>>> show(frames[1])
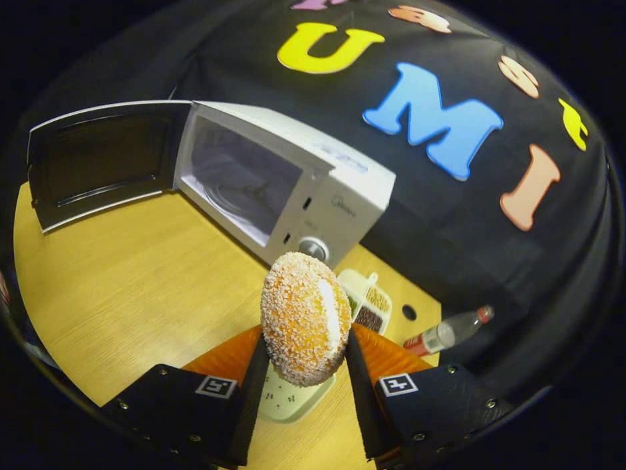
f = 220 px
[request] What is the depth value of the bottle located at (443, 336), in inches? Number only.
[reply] 10.7
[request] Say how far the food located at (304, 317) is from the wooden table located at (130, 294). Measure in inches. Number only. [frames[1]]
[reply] 11.6
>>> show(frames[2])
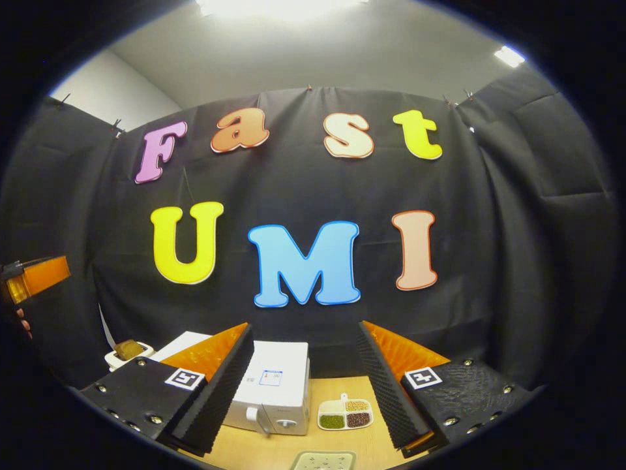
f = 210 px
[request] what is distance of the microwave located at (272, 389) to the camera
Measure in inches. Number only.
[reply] 12.1
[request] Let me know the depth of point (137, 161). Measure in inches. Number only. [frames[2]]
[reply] 25.2
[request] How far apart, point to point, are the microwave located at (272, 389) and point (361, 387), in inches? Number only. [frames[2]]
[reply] 16.0
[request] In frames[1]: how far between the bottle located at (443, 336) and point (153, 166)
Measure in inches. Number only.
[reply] 25.8
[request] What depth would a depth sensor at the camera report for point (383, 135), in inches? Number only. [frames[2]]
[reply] 26.2
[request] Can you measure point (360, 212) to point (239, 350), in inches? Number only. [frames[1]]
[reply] 7.7
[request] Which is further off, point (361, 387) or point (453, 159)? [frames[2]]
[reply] point (453, 159)
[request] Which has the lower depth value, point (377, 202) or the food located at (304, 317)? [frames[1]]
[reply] food located at (304, 317)
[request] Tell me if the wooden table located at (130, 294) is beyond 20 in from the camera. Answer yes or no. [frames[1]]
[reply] No
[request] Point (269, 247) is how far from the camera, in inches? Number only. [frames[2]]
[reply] 24.6
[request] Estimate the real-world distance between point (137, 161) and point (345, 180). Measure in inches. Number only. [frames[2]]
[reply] 36.6
